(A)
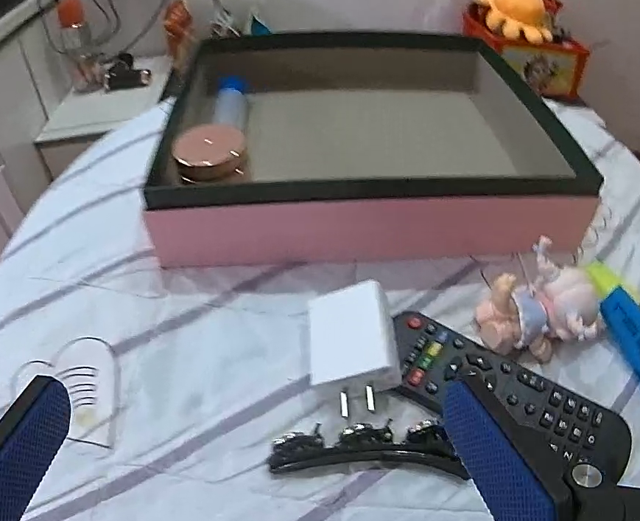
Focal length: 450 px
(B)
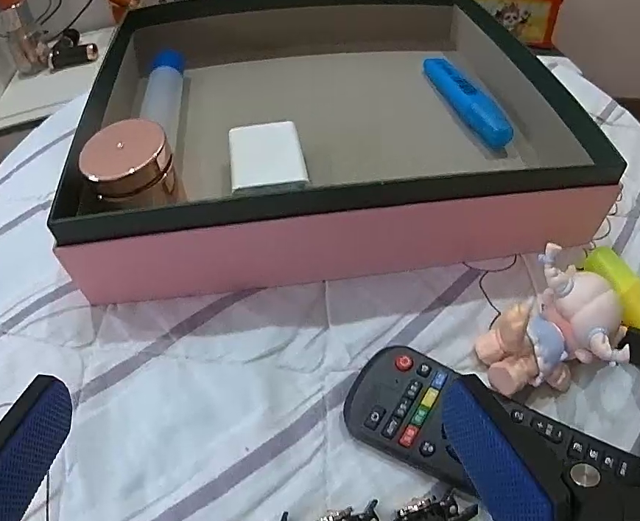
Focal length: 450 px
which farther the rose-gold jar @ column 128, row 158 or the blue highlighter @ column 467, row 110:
The blue highlighter.
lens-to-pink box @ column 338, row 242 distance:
19.8 cm.
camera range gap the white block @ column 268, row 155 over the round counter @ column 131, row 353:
4.3 cm.
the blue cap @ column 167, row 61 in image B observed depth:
29.5 cm.
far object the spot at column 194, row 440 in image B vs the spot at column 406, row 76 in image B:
The spot at column 406, row 76 in image B.
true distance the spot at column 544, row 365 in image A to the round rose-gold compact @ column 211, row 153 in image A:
22.4 cm.
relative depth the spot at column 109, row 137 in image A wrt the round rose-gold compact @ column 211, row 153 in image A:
11.8 cm.
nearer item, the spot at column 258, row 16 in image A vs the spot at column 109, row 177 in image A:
The spot at column 109, row 177 in image A.
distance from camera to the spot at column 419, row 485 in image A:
18.2 cm.
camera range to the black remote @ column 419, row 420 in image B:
16.9 cm.
